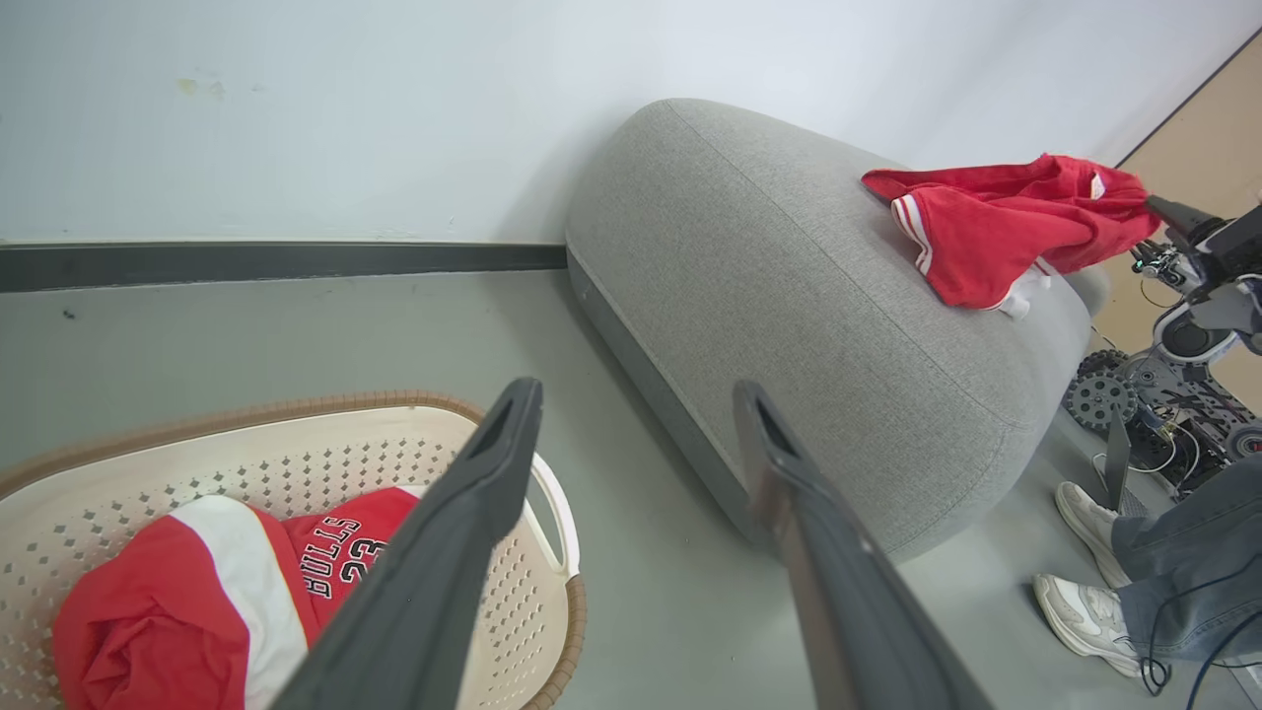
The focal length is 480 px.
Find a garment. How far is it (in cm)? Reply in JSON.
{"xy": [997, 215], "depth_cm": 39.4}
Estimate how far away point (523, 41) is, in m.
0.467
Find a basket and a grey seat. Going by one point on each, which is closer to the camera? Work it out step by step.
Basket: pixel (291, 457), depth ~ 31.3 cm
Grey seat: pixel (746, 277), depth ~ 45.1 cm
Depths: 31.3 < 45.1
Closer: basket
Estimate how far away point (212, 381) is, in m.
0.412
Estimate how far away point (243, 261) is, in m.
0.478
